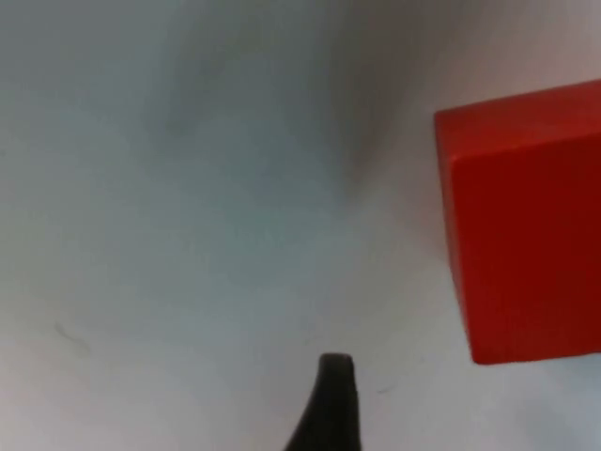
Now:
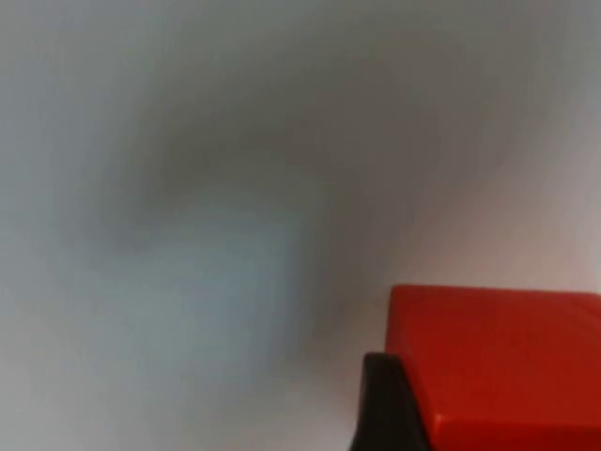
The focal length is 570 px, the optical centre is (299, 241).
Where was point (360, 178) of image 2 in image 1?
[355, 54]
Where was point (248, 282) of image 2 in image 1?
[276, 151]
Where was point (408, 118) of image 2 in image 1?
out of view
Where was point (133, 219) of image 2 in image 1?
[186, 106]
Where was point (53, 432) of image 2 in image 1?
[143, 286]
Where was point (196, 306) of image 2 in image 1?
[239, 175]
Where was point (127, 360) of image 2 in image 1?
[192, 223]
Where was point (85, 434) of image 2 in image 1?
[167, 286]
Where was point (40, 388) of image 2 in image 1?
[131, 250]
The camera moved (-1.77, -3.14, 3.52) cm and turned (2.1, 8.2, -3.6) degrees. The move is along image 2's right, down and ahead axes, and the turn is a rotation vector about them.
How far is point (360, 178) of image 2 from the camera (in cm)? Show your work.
Same point in image 1: (355, 54)
Lens distortion: small
Without the rotation = (355, 54) rotated by (-2.1, -8.2, 3.6) degrees = (284, 79)
Shift in y = 79 - 178 = -99 px
Pixels from centre = 79 - 241 = -162 px
Depth = (focal length * move down - pixels from centre * move ahead) / shift = (570 * (-3.14) - (-162) * 3.52) / (-99) = (-1789.8 - (-570.24)) / (-99) = -1219.56 / (-99) = 12.3 cm
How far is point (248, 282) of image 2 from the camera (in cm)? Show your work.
Same point in image 1: (276, 151)
Lens distortion: small
Without the rotation = (276, 151) rotated by (-2.1, -8.2, 3.6) degrees = (199, 167)
Shift in y = 167 - 282 = -115 px
Pixels from centre = 167 - 241 = -74 px
Depth = (focal length * move down - pixels from centre * move ahead) / shift = (570 * (-3.14) - (-74) * 3.52) / (-115) = (-1789.8 - (-260.48)) / (-115) = -1529.32 / (-115) = 13.3 cm
